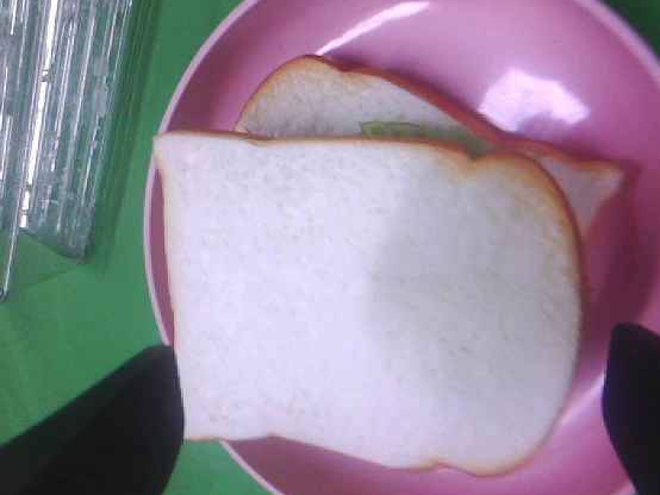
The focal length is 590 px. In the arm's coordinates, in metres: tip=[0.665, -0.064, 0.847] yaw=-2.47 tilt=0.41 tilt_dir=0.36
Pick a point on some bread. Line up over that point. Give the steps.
Bread: at (377, 305)
Spot straight below the gripper: (448, 294)
Gap right in the picture ≈ -0.021 m
Gap up in the picture ≈ -0.006 m
Picture right, in the arm's axes = (cos(yaw), sin(yaw)) = (cos(-2.47), sin(-2.47)) = (-0.783, -0.622)
Picture up, in the arm's axes = (-sin(yaw), cos(yaw)) = (0.622, -0.783)
Move = gap right × picture right + gap up × picture up = -0.021 × (-0.783, -0.622) + (-0.006) × (0.622, -0.783) = (0.013, 0.018) m
Target = tip + move = (0.665, -0.064) + (0.013, 0.018) = (0.678, -0.046) m
Distance to move = √(0.013² + 0.018²) = 0.022 m
Lined up to begin with (within 0.02 m)? 0.022 ≥ 0.02, so no
